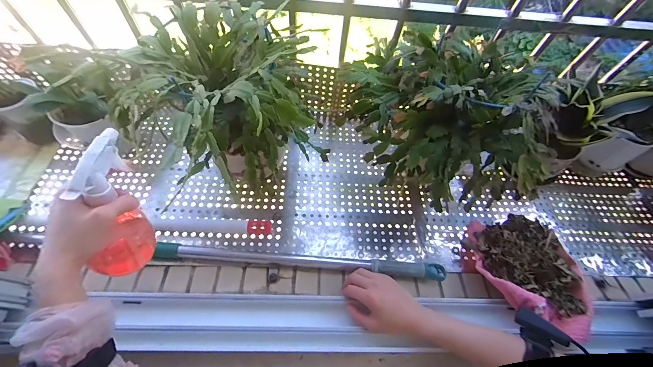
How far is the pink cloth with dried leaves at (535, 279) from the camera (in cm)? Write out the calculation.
Endpoints: (467, 224), (592, 323)
True size: about 32.1 cm
Size in pixels = sqrt((592 - 467)^2 + (323 - 224)^2) = 159 px
Focal length: about 280 px
Distance from the camera = focal length * true size / size in pixels = 280 * 32.1 / 159 = 56.5 cm
